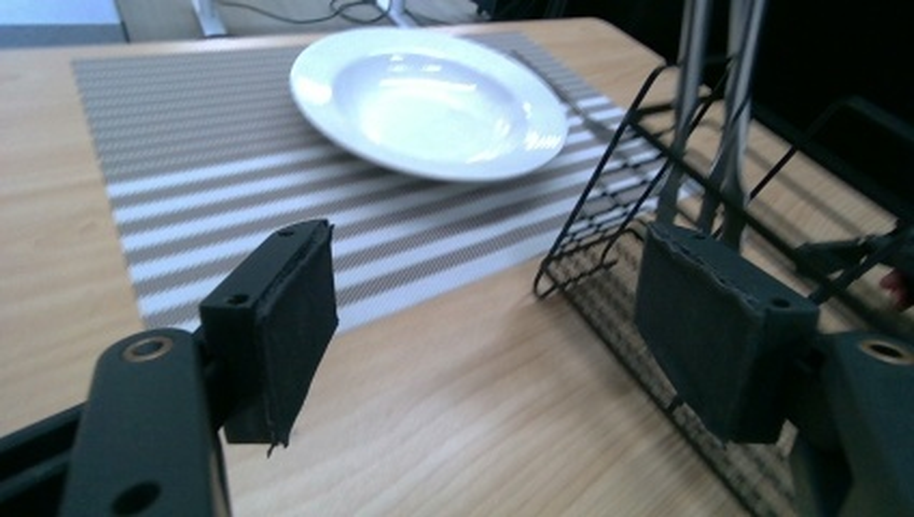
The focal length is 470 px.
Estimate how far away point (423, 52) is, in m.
0.410
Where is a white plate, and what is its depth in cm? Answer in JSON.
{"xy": [432, 98], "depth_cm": 40.1}
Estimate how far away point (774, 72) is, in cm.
96.3
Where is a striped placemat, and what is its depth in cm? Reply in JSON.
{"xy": [184, 162], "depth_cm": 29.9}
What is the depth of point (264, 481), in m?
0.189
